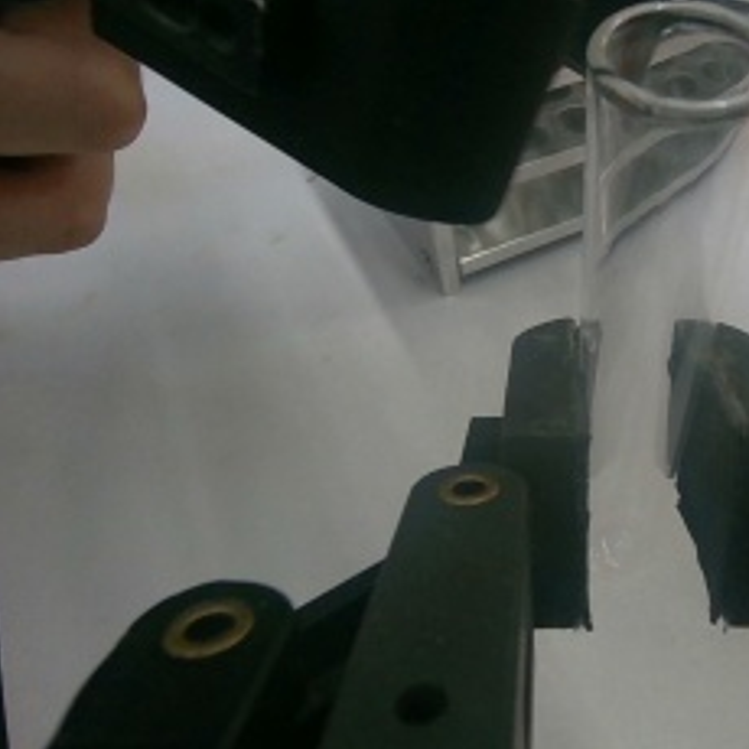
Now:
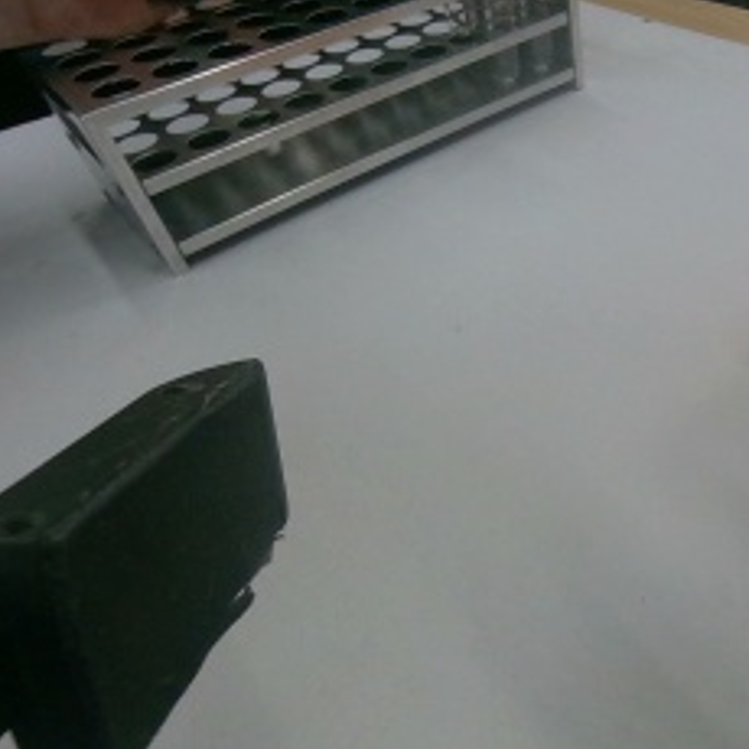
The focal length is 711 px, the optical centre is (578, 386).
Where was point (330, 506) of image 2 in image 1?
[703, 735]
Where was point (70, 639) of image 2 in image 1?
on the gripper
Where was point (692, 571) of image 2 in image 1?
out of view
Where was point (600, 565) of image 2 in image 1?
out of view
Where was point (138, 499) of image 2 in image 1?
on the gripper
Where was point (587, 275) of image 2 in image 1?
out of view
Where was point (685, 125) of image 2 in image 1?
out of view
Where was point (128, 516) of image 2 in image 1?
on the gripper
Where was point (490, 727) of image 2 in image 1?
out of view
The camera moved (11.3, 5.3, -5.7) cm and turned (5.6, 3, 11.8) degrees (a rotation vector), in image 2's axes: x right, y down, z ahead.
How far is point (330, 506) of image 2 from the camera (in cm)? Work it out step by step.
Match in image 1: (703, 735)
Lens distortion: small
With the camera's turn undone = (703, 735) rotated by (-5.6, -3, -11.8) degrees = (749, 790)
Parallax in x = 749 - 330 = 419 px
Pixels from centre = 749 - 578 = 171 px
Depth = (focal length · move right - pixels from centre · move ahead) / parallax = (711 · 11.3 - 171 · (-5.7)) / 419 = (8034.3 - (-974.7)) / 419 = 9009 / 419 = 21.5 cm
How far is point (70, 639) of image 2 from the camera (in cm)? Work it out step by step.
Match in image 1: it moves with the camera, so can't triangulate
Depth by eye ≈ 5.6 cm
